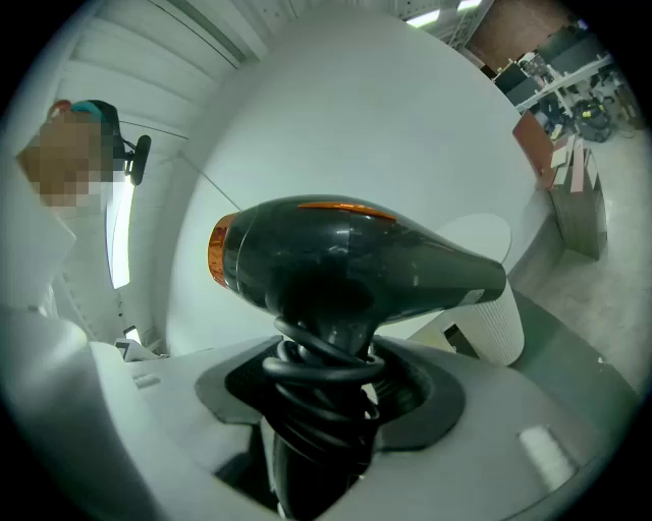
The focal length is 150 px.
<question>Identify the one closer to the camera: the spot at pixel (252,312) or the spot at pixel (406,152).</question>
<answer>the spot at pixel (406,152)</answer>
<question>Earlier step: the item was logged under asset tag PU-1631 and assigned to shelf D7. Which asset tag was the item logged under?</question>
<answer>PU-1631</answer>
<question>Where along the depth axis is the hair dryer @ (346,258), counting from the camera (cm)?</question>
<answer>7.4 centimeters</answer>
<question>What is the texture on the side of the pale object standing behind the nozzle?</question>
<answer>Fine parallel ridges</answer>
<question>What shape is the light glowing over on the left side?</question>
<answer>A long, narrow strip</answer>
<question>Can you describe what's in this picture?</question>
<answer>A dark hair dryer with orange accents and its cord wrapped around the handle is seen up close in a white-walled indoor space, with a person whose face is blurred off to the left.</answer>
